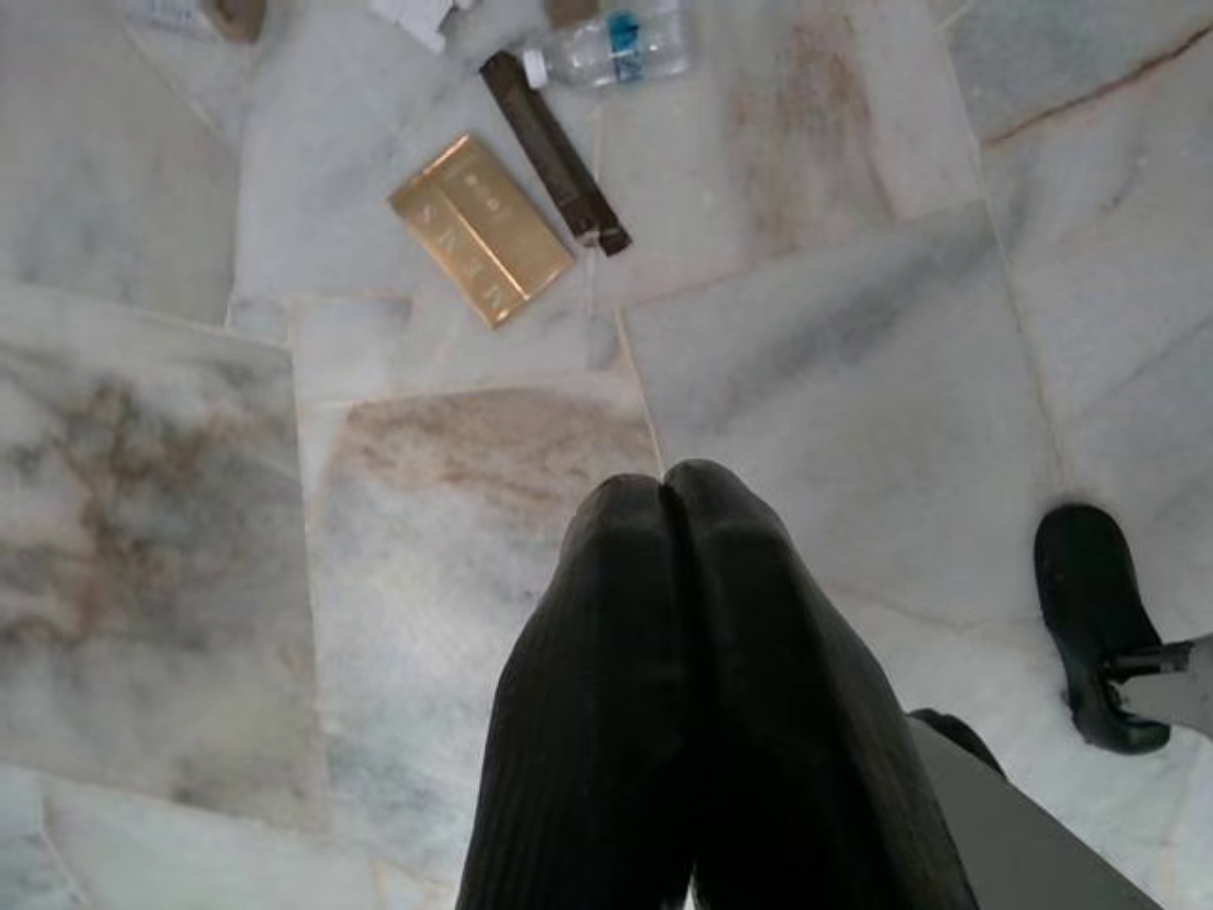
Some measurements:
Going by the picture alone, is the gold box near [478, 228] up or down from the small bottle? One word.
down
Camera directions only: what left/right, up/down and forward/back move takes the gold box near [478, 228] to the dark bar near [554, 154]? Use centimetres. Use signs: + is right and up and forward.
6.4, 5.6, -1.3
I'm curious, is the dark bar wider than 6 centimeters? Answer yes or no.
No.
